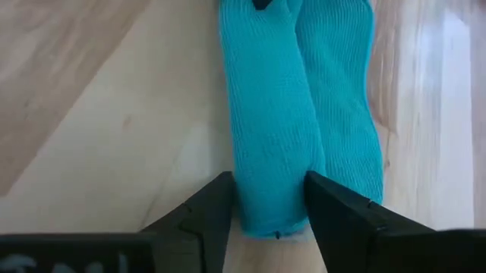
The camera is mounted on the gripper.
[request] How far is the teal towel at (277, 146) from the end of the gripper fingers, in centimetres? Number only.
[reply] 1.6
